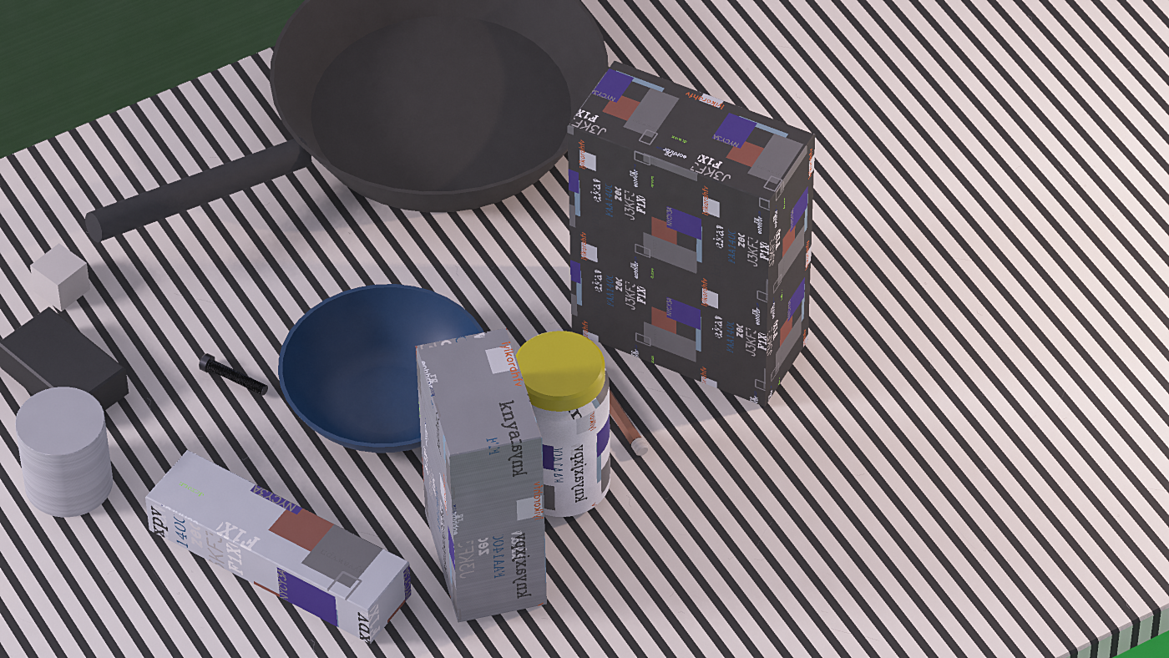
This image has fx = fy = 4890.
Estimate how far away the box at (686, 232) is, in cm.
333.0
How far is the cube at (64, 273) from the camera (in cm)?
349.3
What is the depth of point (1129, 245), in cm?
340.1
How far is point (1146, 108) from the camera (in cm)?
348.6
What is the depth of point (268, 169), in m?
3.396
